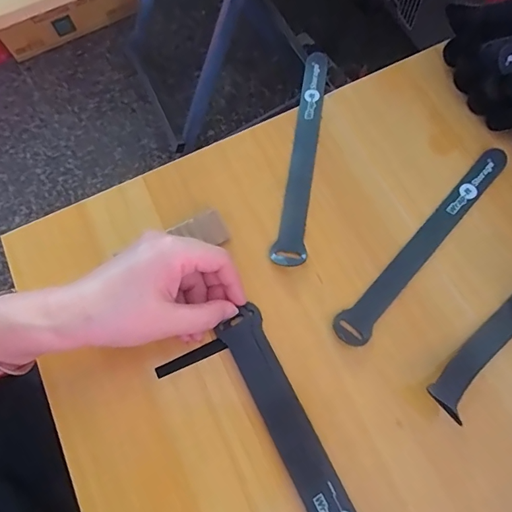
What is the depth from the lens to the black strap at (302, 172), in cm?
36.1
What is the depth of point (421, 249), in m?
0.330
